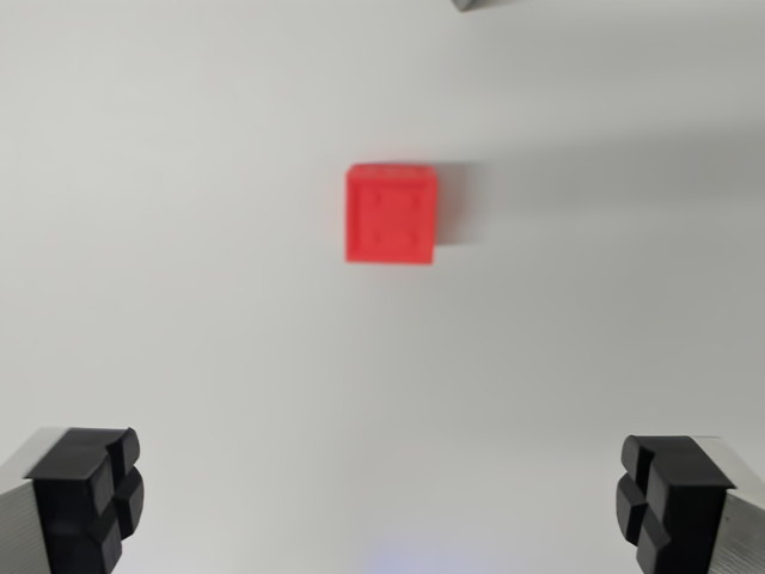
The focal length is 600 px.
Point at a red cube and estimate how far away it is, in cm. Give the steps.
Location: (391, 197)
Opposite edges: (347, 214), (435, 214)
Apparent span = 435 - 347 = 88 px
Actual span ≈ 5.3 cm
Distance = focal length × actual span / apparent span = 600 × 5.3 / 88 = 36.1 cm
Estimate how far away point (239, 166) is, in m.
0.401
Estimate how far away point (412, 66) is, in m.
0.382
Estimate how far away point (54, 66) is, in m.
0.385
